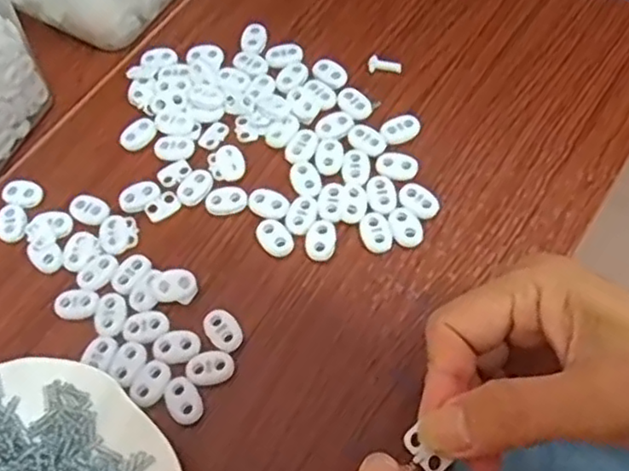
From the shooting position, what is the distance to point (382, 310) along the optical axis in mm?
333

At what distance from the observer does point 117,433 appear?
0.959 ft

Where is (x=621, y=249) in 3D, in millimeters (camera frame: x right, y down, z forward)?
(435, 19, 943)

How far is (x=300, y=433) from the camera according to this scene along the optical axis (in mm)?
312

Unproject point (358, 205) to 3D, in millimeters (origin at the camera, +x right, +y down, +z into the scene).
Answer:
(23, -16, 354)

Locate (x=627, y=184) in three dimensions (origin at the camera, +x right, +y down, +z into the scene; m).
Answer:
(0.430, -0.070, 0.916)

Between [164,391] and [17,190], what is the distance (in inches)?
5.86

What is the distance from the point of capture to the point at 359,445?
12.25 inches

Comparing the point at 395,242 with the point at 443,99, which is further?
the point at 443,99

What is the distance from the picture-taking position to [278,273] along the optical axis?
34.3cm

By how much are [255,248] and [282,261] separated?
0.64 inches

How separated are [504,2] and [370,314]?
217 mm

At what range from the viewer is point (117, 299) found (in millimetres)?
340

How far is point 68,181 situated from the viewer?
0.381 m

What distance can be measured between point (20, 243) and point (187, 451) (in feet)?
0.486

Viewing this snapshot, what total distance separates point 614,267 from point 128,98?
0.788m

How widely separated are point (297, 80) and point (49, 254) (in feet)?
0.557

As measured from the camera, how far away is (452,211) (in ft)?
1.168

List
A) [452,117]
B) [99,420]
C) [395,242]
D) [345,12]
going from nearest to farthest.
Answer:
[99,420] → [395,242] → [452,117] → [345,12]

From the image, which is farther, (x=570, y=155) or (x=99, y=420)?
(x=570, y=155)

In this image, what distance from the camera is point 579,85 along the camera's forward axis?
0.383 m

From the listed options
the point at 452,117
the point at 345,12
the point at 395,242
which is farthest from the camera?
the point at 345,12

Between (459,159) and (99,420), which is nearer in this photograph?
(99,420)
